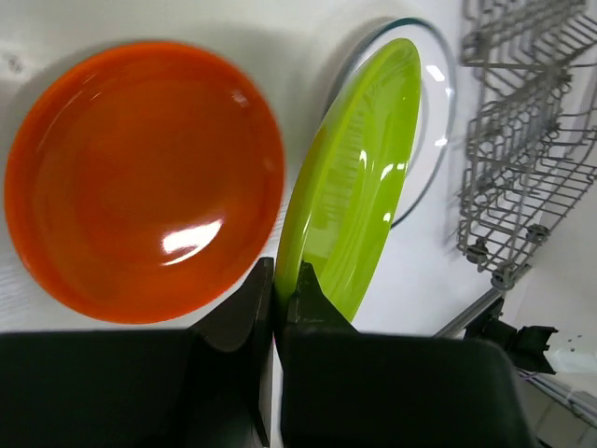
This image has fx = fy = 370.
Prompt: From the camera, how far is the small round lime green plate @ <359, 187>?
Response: I'd estimate 20.4 centimeters.

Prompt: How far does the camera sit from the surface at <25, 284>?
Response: About 18.5 centimeters from the camera.

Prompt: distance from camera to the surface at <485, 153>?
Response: Around 50.5 centimeters.

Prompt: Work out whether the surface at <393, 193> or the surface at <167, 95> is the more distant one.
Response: The surface at <393, 193> is the farther one.

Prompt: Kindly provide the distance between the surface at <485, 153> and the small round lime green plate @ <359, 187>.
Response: 38.5 centimeters

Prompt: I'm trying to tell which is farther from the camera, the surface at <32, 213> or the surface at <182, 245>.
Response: The surface at <182, 245> is deeper.

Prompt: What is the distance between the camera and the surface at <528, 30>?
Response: 46.8 centimeters.

